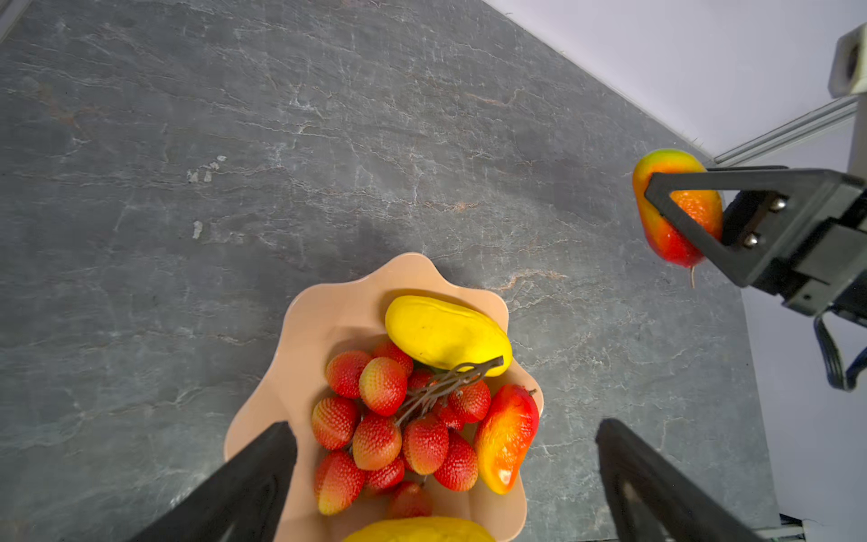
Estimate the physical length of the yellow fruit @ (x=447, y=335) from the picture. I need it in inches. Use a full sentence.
The estimate for the length of the yellow fruit @ (x=447, y=335) is 4.7 in.
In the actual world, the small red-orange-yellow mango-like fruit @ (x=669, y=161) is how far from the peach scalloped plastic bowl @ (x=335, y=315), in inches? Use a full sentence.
Taking depth into account, the small red-orange-yellow mango-like fruit @ (x=669, y=161) and the peach scalloped plastic bowl @ (x=335, y=315) are 10.8 in apart.
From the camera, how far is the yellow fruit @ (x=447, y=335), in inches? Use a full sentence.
The distance between the lens and the yellow fruit @ (x=447, y=335) is 10.2 in.
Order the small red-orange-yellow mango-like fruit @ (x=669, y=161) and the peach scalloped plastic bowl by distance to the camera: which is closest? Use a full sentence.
When the small red-orange-yellow mango-like fruit @ (x=669, y=161) and the peach scalloped plastic bowl are compared by distance to the camera, the closer is the small red-orange-yellow mango-like fruit.
